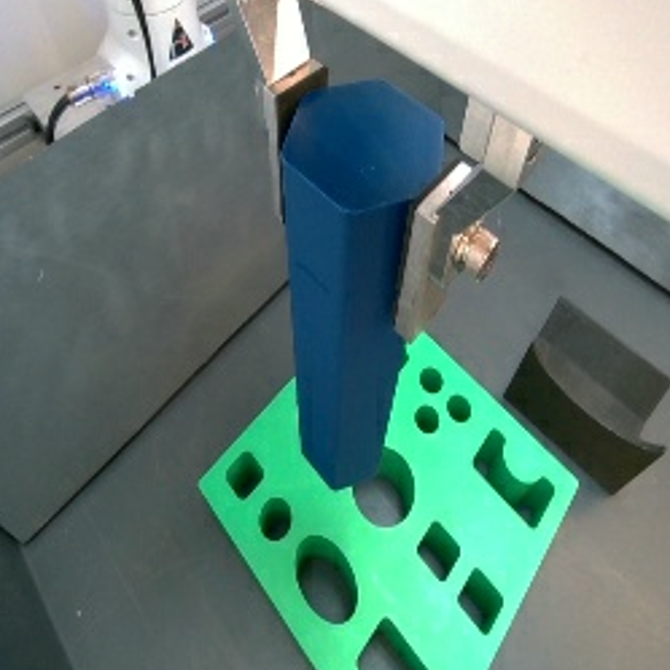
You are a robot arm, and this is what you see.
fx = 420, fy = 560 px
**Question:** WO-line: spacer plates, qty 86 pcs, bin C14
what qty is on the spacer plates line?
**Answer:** The quantity is 86 pcs.

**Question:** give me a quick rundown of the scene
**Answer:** A gripper is holding a tall blue prism with a polygonal top over a green board that has cutouts of various shapes. A dark block with a curved cut sits to the right of the board on a dark grey surface. Dark panels stand around the area, and part of a white robot is visible at the upper left.

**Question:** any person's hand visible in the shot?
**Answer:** No, none visible.

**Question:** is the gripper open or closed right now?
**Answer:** It's closed on an object, with the jaws held apart by its width.

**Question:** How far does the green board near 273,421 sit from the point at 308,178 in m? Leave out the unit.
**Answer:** 0.274

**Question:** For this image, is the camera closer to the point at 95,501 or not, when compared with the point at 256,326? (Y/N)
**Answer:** Y.

